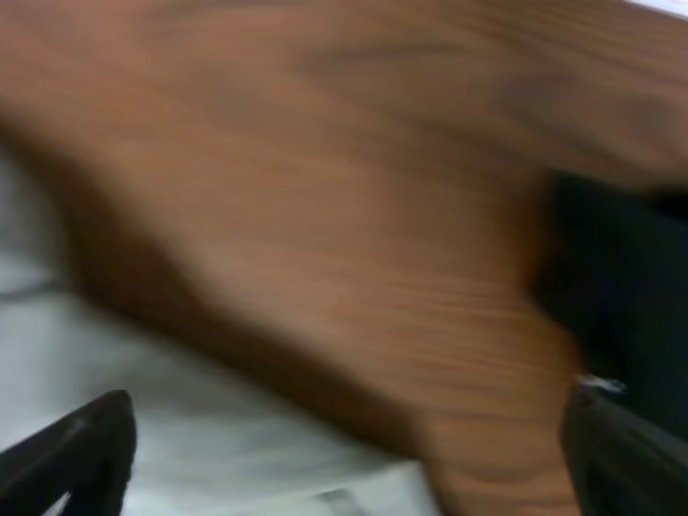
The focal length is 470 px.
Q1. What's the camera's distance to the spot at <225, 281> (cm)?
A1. 29.0 centimeters

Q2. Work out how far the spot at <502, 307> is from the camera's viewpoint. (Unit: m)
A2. 0.302 meters

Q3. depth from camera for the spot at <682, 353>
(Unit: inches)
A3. 12.2 inches

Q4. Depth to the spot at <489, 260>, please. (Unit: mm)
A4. 303 millimeters

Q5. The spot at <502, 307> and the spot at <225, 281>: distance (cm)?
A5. 17.8 centimeters

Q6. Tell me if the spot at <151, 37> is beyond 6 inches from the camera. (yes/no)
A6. yes

